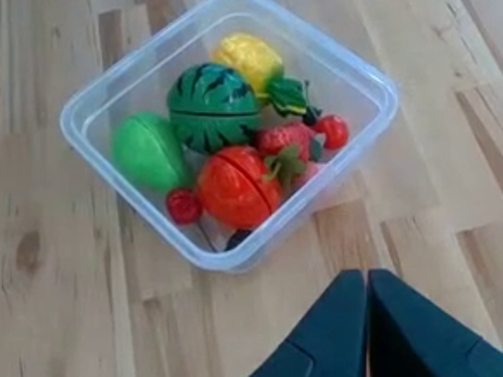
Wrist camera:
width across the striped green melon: 0.06 m
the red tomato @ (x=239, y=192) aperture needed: 0.05 m
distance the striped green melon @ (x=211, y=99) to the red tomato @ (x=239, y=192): 0.07 m
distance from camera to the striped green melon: 0.37 m
